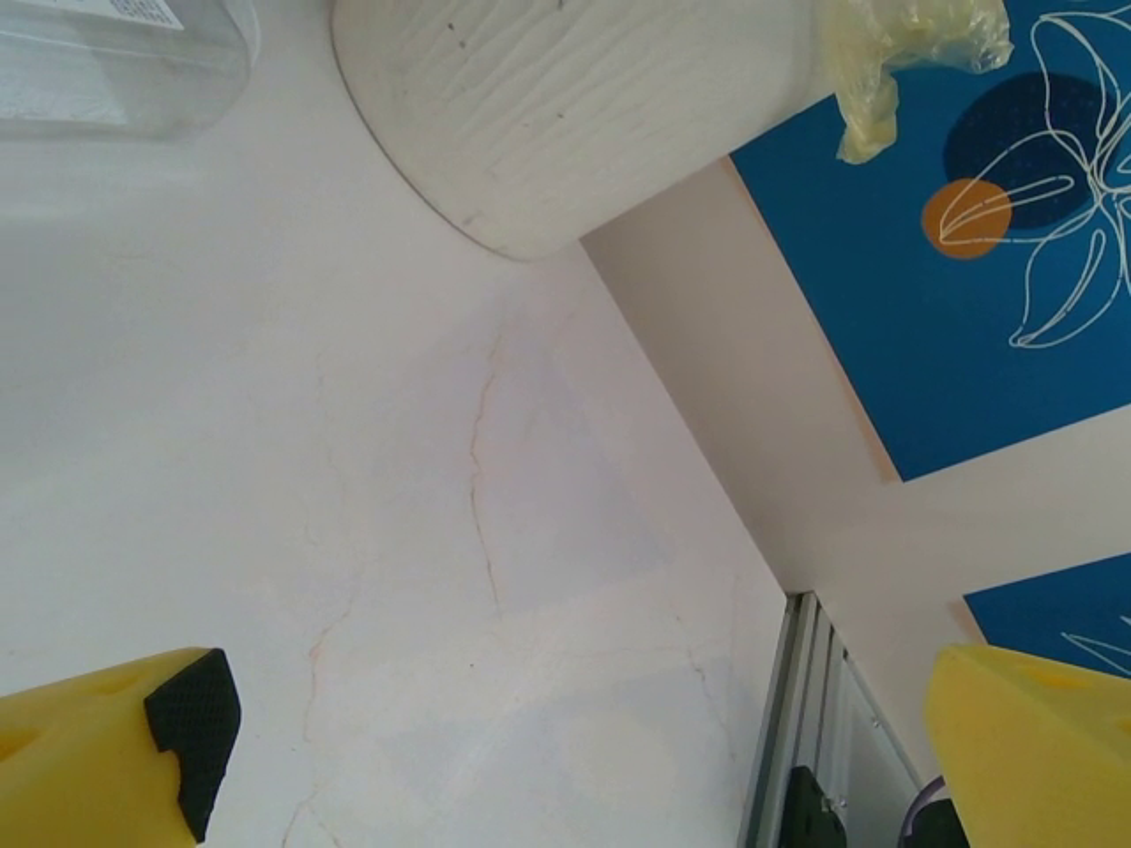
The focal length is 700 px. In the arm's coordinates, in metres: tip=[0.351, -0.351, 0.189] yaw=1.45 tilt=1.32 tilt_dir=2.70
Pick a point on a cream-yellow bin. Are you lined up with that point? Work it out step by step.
Cream-yellow bin: at (566, 106)
Going straight down, the gripper lands at: (68, 845)
Offset right in the image ≈ 0.055 m
Offset up in the image ≈ 0.334 m
Image right, in the arm's axes = (cos(yaw), sin(yaw)) = (cos(1.45), sin(1.45)) = (0.121, 0.993)
Image up, in the arm's axes = (-sin(yaw), cos(yaw)) = (-0.993, 0.121)
Move = offset right × image right + offset up × image up = 0.055 × (0.121, 0.993) + 0.334 × (-0.993, 0.121) = (-0.325, 0.095) m
Goal = tip + move = (0.351, -0.351) + (-0.325, 0.095) = (0.026, -0.256) m
Length of the move = √((-0.325)² + 0.095²) = 0.339 m
Lined up (within 0.02 m)? 0.339 ≥ 0.02, so no
